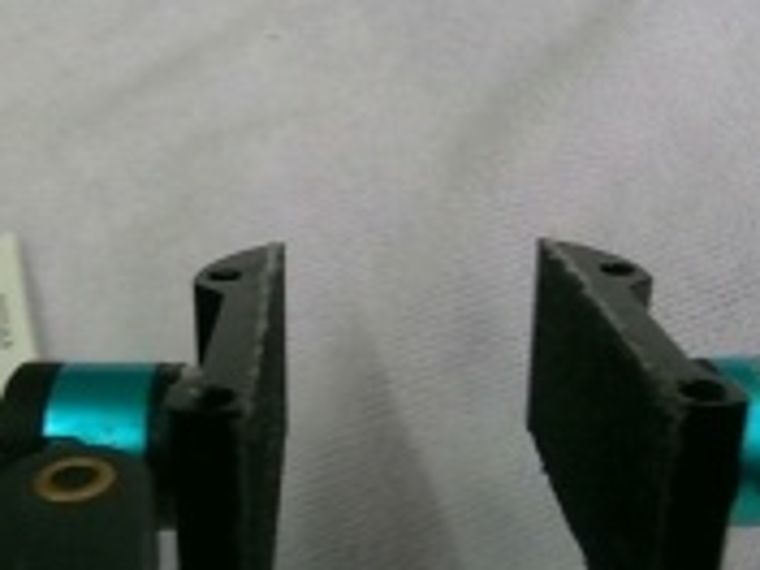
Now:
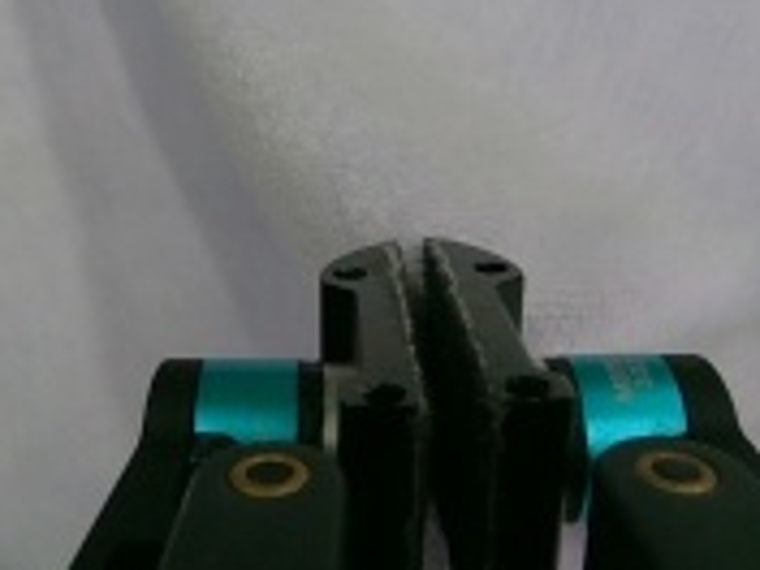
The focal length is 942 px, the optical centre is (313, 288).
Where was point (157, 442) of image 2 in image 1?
on the gripper
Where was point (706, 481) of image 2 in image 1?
on the gripper
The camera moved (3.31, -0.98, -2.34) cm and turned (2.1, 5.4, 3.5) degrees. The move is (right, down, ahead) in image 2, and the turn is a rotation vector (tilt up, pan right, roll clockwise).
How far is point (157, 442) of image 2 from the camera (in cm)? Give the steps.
In image 1: it moves with the camera, so can't triangulate
Estimated depth ≈ 8.4 cm
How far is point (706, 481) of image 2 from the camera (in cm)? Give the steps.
In image 1: it moves with the camera, so can't triangulate
Estimated depth ≈ 6.9 cm
